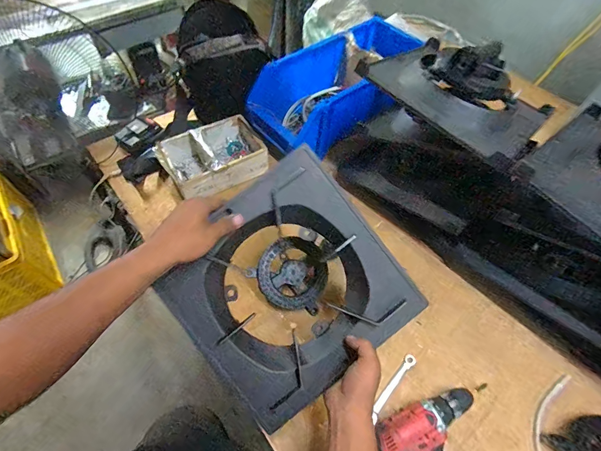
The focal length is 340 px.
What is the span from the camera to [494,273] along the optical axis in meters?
0.705

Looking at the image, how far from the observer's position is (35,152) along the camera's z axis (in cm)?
183.8

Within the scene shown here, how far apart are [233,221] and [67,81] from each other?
199.0 centimetres

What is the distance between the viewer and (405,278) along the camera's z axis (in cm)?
50.3

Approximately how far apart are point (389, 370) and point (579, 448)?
28.9 centimetres

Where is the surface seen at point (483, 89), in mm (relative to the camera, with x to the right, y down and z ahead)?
(315, -234, 609)

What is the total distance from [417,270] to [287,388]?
1.161ft

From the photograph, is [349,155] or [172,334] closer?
[349,155]

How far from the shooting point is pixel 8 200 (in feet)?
4.630

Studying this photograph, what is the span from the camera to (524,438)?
554 mm

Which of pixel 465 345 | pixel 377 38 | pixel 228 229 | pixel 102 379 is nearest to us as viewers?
pixel 228 229

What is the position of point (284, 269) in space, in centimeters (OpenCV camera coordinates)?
(-3.1, 8.4, 63.5)

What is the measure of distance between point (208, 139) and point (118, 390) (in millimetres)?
1138

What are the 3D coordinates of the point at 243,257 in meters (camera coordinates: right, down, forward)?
(-0.123, 0.068, 0.718)

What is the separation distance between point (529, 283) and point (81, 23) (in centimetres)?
185.3

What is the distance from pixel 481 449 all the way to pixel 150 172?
873mm

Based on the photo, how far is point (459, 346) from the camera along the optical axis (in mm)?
616

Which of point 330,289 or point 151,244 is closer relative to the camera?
point 151,244

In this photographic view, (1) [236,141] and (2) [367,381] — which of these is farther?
(1) [236,141]

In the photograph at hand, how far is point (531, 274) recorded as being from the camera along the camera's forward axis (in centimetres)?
65.9

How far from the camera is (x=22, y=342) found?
30.9cm

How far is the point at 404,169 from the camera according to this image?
0.773 meters

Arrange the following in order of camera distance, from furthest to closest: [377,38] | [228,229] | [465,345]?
[377,38], [465,345], [228,229]
